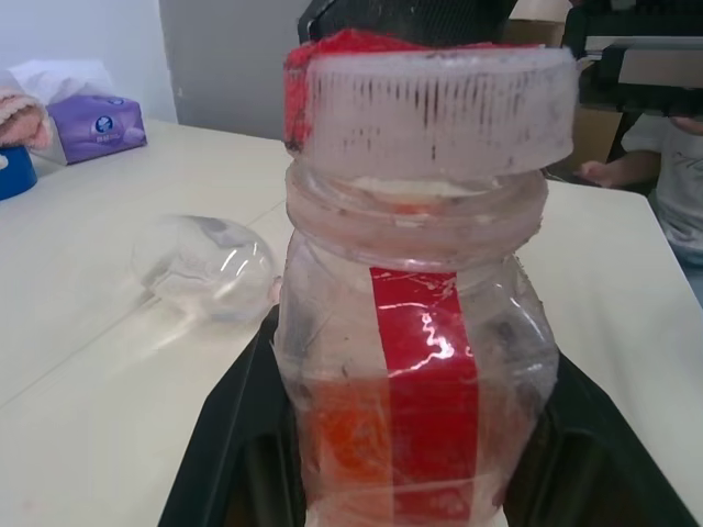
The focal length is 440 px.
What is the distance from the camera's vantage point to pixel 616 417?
0.203 ft

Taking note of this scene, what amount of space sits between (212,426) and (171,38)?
0.896m

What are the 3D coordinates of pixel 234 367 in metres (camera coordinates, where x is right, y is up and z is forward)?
(-0.019, -0.016, 0.070)

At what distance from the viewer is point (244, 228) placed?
302 millimetres

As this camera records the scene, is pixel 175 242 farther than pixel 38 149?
No

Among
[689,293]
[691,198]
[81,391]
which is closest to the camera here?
[81,391]

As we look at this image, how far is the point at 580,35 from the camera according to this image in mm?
96

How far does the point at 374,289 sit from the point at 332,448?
24mm

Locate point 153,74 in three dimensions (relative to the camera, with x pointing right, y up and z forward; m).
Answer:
(-0.357, 0.352, 0.781)

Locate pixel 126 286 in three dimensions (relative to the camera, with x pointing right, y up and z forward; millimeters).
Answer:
(-170, -15, 329)

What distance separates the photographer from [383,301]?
2.35 inches

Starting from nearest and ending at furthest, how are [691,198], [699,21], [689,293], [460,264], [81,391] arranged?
[460,264], [699,21], [81,391], [689,293], [691,198]

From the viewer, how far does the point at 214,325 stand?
29.3 cm

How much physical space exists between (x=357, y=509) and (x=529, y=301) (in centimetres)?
4.1

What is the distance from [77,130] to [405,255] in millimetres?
642

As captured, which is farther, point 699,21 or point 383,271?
point 699,21

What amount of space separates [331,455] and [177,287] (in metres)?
0.256

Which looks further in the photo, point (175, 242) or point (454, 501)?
point (175, 242)

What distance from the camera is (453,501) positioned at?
0.063 m

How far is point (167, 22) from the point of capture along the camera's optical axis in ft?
2.514

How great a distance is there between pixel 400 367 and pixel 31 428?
0.813 feet

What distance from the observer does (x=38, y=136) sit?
0.501 meters

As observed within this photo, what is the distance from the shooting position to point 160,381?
0.251 metres
